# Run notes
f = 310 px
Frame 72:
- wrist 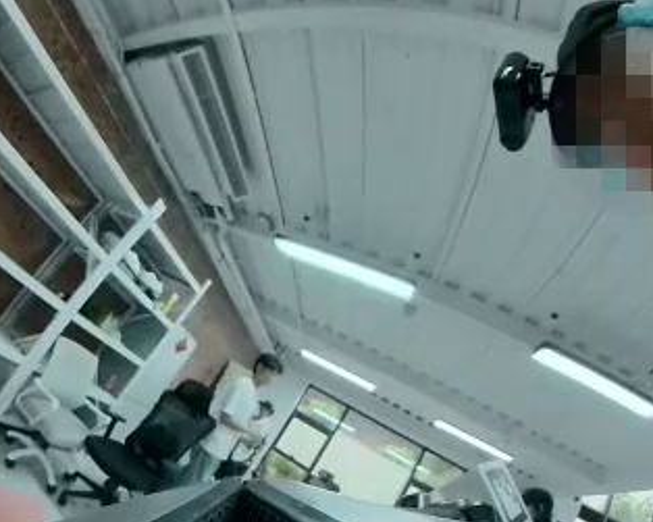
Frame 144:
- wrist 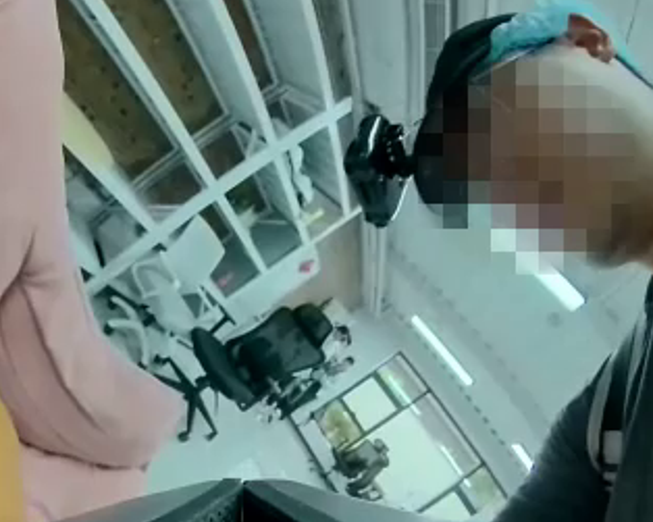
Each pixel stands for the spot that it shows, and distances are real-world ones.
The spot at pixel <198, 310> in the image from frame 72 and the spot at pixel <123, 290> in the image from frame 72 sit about 1.7 metres from each other.
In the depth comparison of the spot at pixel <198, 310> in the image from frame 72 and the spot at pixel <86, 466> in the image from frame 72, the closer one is the spot at pixel <86, 466> in the image from frame 72.
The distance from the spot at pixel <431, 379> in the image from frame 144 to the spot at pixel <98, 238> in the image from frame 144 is 6.1 metres.
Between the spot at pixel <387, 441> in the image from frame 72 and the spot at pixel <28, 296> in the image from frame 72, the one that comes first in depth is the spot at pixel <28, 296> in the image from frame 72.
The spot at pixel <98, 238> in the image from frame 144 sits 1.9 metres from the camera.
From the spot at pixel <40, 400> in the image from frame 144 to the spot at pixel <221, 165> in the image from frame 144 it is 2.4 metres.
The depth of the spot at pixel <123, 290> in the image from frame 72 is 2.4 metres.
